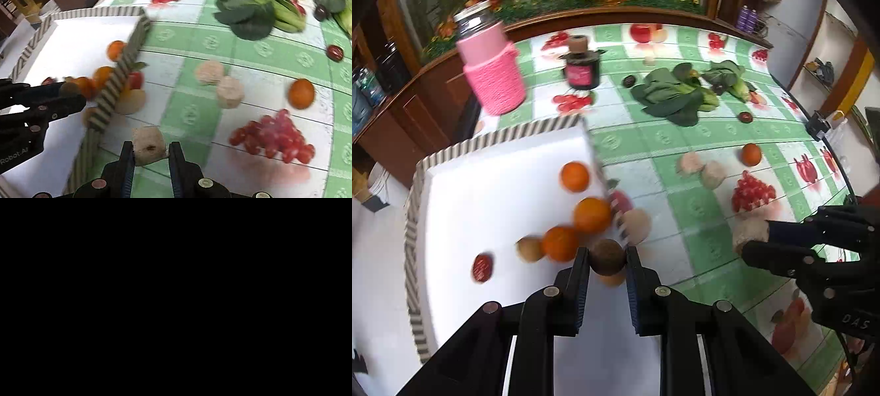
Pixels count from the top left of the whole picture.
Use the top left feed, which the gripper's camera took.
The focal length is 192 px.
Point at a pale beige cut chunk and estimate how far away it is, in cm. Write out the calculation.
Position in the image: (147, 146)
Opposite edges: (133, 147), (165, 143)
Size in pixels = sqrt((165 - 133)^2 + (147 - 143)^2) = 32 px
True size: about 1.9 cm
Depth = focal length * true size / size in pixels = 192 * 1.9 / 32 = 11.4 cm
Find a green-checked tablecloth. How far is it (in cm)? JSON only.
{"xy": [207, 39], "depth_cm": 23.5}
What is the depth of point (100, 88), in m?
0.226
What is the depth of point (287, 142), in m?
0.150
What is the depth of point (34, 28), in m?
1.926
